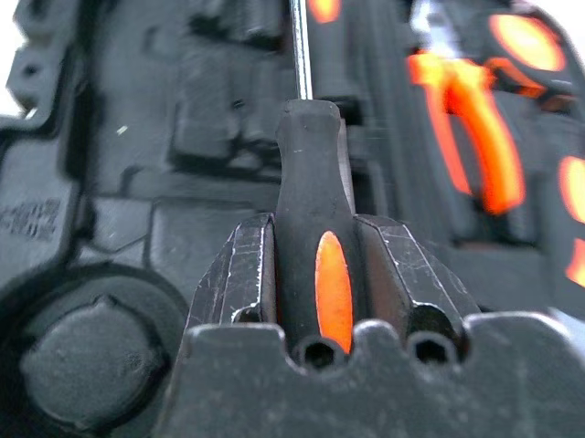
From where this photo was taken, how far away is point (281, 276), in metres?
0.087

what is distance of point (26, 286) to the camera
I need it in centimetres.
10.3

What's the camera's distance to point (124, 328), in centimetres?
10.8

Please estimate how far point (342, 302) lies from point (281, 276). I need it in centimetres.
1.5

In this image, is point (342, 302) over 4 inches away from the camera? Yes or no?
no

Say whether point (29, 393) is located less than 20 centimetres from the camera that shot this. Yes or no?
yes

